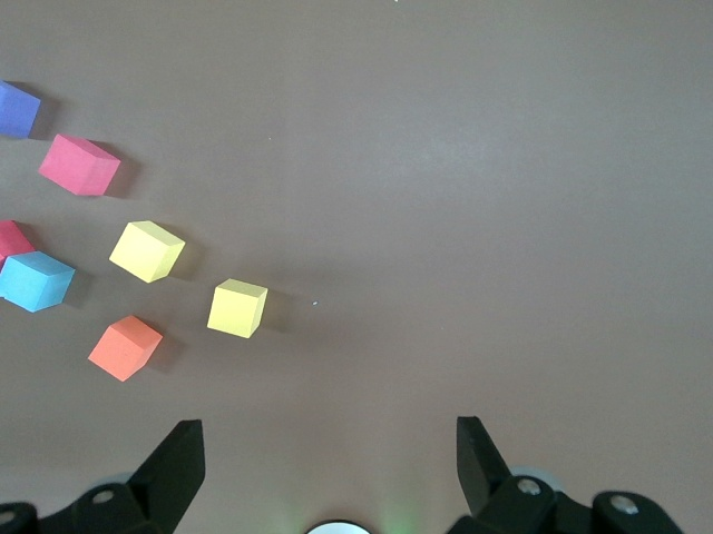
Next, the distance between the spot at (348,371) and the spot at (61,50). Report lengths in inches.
They're about 24.4 inches apart.
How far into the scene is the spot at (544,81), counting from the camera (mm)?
592 millimeters.
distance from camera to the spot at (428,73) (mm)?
594 millimeters from the camera.
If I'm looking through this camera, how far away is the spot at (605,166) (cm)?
Around 60.9 centimeters.
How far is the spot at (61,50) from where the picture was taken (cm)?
Approximately 60.1 centimeters.
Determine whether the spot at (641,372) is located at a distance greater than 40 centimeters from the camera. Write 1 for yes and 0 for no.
1
